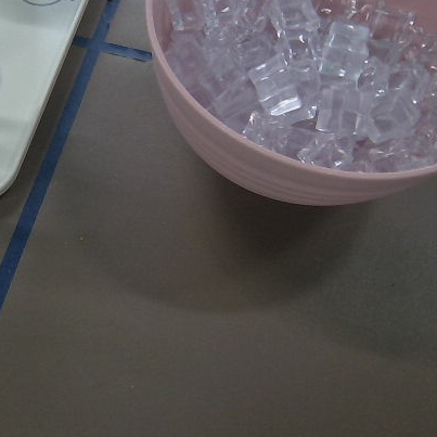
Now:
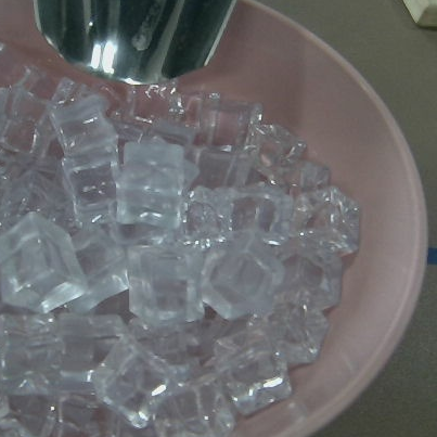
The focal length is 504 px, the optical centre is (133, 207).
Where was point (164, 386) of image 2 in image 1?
[340, 162]
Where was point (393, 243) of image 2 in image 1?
out of view
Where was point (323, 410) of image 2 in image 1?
out of view
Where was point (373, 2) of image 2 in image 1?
out of view
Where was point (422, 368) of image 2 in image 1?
out of view
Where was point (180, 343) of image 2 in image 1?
[350, 146]
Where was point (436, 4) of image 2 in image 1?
out of view
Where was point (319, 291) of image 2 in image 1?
out of view
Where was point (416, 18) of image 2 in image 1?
out of view
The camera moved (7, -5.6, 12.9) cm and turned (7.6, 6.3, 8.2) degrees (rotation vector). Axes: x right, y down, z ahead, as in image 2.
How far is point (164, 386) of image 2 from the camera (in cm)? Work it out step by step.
Same point in image 1: (340, 162)
Lens distortion: small
Without the rotation = (340, 162) rotated by (-7.6, -6.3, -8.2) degrees = (273, 205)
Parallax in y = 205 - 386 = -181 px
Pixels from centre = 205 - 207 = -2 px
Depth = (focal length · move down - pixels from centre · move ahead) / parallax = (504 · (-5.6) - (-2) · 12.9) / (-181) = (-2822.4 - (-25.8)) / (-181) = -2796.6 / (-181) = 15.5 cm
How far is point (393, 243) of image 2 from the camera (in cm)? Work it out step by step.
Same point in image 1: out of view, so can't triangulate
Depth ≈ 16.2 cm
